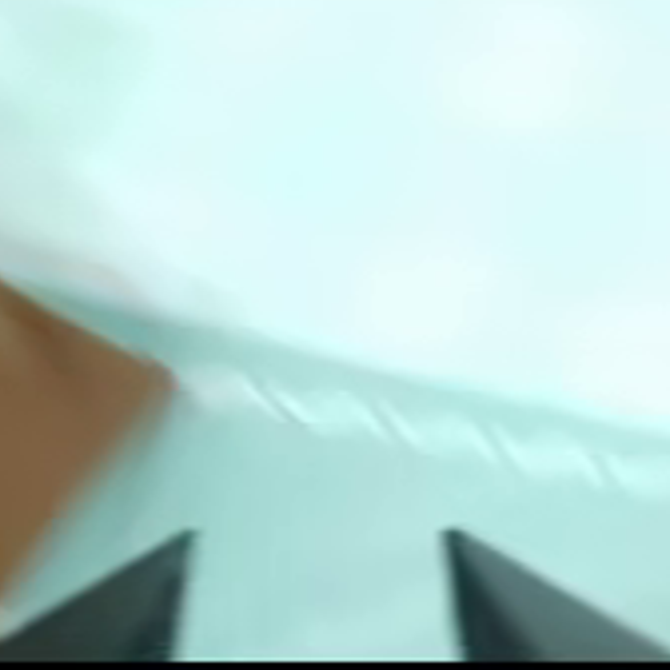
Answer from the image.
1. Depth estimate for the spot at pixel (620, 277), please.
28.3 centimeters
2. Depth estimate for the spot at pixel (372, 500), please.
28.5 centimeters
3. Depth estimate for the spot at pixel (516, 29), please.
26.9 centimeters
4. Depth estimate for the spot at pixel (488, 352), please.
28.2 centimeters
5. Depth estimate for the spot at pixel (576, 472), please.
29.1 centimeters
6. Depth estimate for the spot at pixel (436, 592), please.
29.2 centimeters
